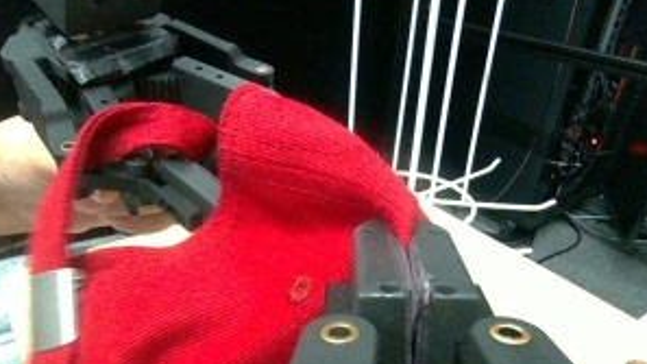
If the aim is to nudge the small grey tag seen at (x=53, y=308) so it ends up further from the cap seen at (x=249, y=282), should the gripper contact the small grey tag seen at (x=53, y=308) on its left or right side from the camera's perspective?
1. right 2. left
1.
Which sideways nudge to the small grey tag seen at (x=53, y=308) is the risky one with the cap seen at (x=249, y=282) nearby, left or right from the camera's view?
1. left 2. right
2.
